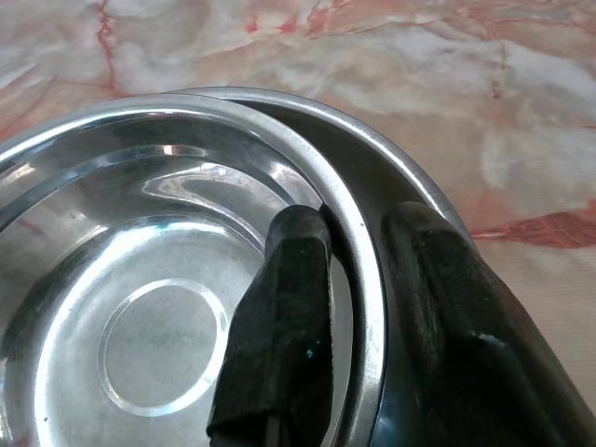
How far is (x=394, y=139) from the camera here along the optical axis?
173mm

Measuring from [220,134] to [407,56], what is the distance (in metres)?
0.133

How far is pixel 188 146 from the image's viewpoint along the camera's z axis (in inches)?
5.09

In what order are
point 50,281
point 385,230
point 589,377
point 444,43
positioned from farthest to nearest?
point 444,43 > point 50,281 > point 589,377 > point 385,230

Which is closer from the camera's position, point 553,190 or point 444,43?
point 553,190

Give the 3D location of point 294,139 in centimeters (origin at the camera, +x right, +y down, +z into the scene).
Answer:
(0.0, -2.3, 10.8)

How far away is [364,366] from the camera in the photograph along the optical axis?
0.238 ft

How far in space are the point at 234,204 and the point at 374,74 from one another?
0.113 meters

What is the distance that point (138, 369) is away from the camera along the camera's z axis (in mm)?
123

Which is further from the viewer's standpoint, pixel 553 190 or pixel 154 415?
pixel 553 190

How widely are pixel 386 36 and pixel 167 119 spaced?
14.9 cm

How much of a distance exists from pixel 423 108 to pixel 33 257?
175 mm

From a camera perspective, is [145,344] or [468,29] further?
[468,29]

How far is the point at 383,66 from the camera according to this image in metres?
0.200

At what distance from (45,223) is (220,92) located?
3.25 inches

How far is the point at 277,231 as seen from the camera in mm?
86

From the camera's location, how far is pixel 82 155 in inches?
5.15

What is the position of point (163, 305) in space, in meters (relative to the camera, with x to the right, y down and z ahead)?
(-0.046, 0.030, 0.132)

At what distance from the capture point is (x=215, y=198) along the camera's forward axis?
0.452 ft

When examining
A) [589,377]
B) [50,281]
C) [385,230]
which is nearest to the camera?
[385,230]

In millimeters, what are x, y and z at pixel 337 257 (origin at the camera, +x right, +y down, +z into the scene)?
(10, 9, 94)

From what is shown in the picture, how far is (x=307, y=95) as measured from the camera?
194 mm

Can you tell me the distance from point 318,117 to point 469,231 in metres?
0.075
